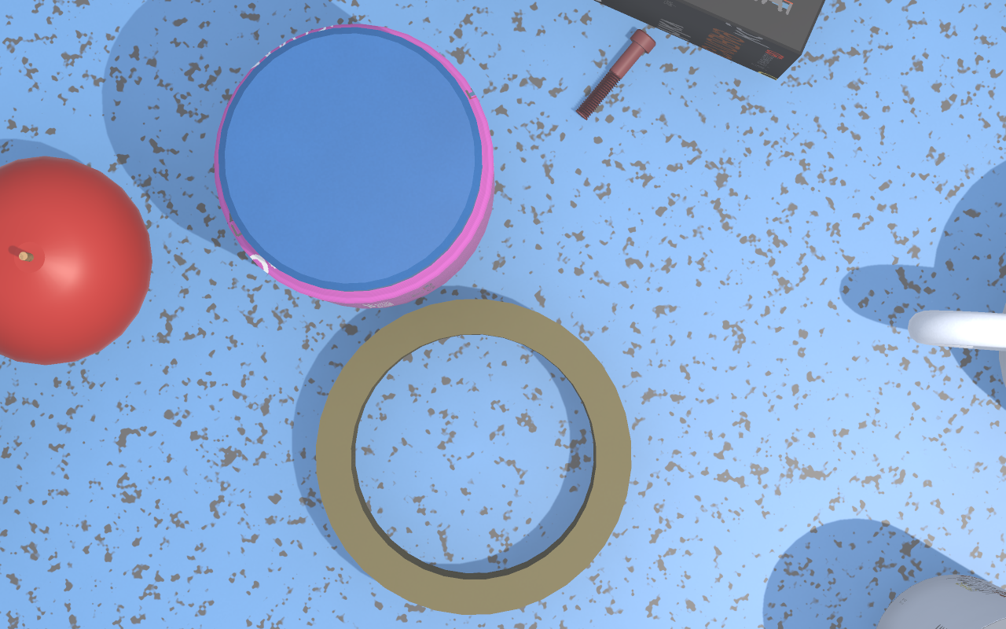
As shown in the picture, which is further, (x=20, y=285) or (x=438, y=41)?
(x=438, y=41)

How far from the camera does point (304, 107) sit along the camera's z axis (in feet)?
2.38

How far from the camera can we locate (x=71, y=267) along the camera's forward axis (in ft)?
2.56

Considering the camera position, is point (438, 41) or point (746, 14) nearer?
point (746, 14)

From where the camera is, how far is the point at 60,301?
78.1 centimetres

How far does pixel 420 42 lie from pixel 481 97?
0.312ft

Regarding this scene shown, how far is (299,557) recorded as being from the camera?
83.6 centimetres

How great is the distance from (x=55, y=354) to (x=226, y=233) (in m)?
0.07

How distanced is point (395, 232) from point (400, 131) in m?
0.03

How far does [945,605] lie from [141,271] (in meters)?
0.26

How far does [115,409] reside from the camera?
0.84 m

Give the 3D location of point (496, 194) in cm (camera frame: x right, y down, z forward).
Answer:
(-0.2, -3.8, 83.8)

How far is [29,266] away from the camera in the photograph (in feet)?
2.55

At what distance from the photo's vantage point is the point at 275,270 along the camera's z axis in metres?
0.74

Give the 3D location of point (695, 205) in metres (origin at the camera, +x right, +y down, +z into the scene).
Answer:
(0.061, -0.035, 0.837)

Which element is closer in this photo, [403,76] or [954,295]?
[403,76]

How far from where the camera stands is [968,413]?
83.7cm
